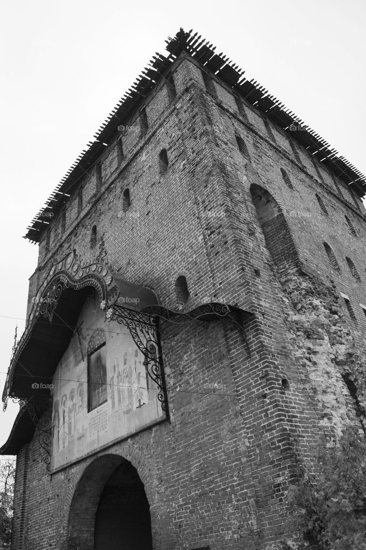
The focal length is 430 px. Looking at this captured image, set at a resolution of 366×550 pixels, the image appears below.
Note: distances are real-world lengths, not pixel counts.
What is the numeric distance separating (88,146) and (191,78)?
5.66m

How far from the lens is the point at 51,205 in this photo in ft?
60.5

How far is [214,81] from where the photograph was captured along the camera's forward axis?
45.1 ft

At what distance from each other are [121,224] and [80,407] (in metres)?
5.53

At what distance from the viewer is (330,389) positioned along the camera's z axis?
8242mm

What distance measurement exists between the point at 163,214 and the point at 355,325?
19.1 ft

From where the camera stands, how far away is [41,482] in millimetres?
13023

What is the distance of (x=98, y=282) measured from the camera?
9.76m

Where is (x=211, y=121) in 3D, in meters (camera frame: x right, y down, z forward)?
(0.75, -4.07, 11.32)

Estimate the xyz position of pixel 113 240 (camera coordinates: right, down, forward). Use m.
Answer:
(-2.17, -1.06, 13.27)

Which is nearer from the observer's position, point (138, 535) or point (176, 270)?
point (176, 270)

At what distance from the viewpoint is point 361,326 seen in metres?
11.4

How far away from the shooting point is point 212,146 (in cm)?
1045

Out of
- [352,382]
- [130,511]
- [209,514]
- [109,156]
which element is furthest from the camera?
[109,156]

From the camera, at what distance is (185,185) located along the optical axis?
10.7m

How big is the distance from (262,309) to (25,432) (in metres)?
10.6

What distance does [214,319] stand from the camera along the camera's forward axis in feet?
27.5

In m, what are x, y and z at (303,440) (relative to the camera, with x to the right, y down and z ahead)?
(1.97, 2.70, 6.95)

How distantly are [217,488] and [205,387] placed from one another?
1.76m

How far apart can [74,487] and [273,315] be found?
729cm

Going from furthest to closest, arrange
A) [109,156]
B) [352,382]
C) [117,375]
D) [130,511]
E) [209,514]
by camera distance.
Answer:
[109,156] → [130,511] → [117,375] → [352,382] → [209,514]

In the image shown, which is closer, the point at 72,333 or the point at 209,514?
the point at 209,514

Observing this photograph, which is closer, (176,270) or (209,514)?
(209,514)
